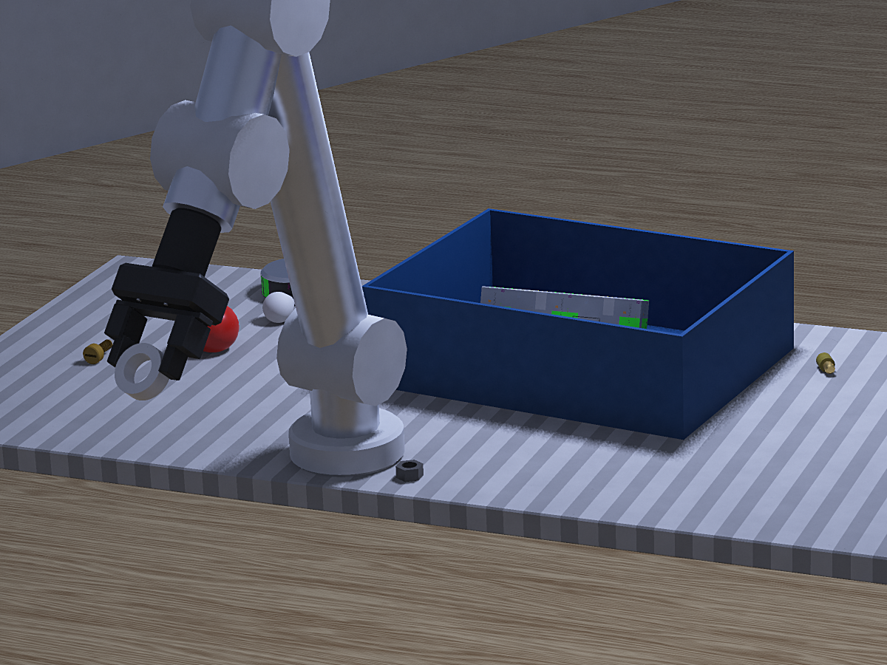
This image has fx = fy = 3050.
In this picture, how far from the camera is the bolt at x=96, y=352?
(1) 585 centimetres
(2) 358 centimetres
Answer: 2
Estimate how far from the lens the bulb at x=278, y=307 is.
(1) 367 centimetres
(2) 541 centimetres
Answer: 1
From the camera's point of view, is the box at x=571, y=305 more than 700 centimetres away?
(1) No
(2) Yes
Answer: 1
By what amount is the surface at x=80, y=308 deeper than the surface at x=347, y=411?
(1) 31 centimetres
(2) 53 centimetres
Answer: 2
Estimate the camera's range to the surface at x=641, y=621.
(1) 310 centimetres
(2) 671 centimetres
(3) 456 centimetres
Answer: 3
Compute the depth of the surface at x=315, y=514 in camera coordinates.
(1) 498 centimetres
(2) 3687 centimetres
(3) 1891 centimetres
(4) 970 centimetres
Answer: 1
Estimate the distance that separates the surface at x=409, y=33 and the box at x=571, y=305.
(1) 777 centimetres
(2) 1480 centimetres
(3) 407 centimetres
Answer: 3
